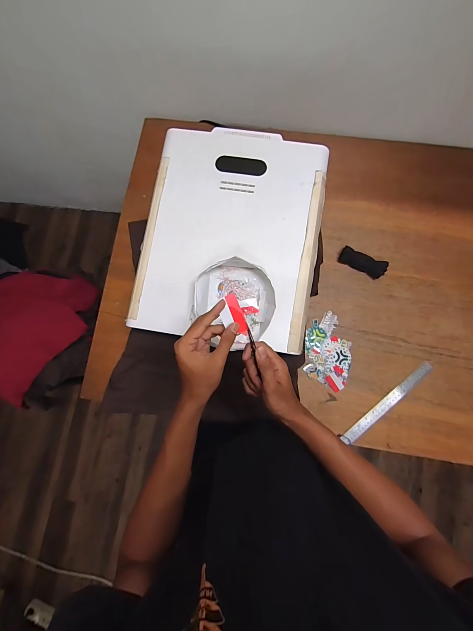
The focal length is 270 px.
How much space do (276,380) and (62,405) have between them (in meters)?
1.556

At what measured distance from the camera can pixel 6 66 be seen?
3.585ft

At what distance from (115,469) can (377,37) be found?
6.882 ft

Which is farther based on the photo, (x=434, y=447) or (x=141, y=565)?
(x=434, y=447)

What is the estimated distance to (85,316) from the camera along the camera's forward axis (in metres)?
0.972

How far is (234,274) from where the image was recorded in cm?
61.8

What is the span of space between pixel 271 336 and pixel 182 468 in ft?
1.053

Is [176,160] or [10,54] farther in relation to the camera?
[10,54]

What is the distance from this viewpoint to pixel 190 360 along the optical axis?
0.397 meters

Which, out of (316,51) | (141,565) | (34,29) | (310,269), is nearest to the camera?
(141,565)

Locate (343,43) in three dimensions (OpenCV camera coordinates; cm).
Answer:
(32.1, -81.8, 82.6)

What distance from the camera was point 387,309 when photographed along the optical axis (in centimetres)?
77.2

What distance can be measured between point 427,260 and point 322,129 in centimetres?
62.9

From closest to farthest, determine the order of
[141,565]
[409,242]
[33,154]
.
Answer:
[141,565]
[409,242]
[33,154]

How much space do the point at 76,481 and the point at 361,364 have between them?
162.9 centimetres

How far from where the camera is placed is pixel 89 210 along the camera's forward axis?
1.740 metres

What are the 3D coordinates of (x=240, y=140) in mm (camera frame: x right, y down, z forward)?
(10, -428, 671)

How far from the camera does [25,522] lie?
1.454m

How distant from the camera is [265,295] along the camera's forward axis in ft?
1.985

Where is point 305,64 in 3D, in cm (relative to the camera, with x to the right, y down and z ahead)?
(23.1, -83.5, 91.4)

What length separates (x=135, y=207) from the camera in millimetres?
844

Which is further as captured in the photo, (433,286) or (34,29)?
(34,29)

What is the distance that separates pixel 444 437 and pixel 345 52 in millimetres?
1157
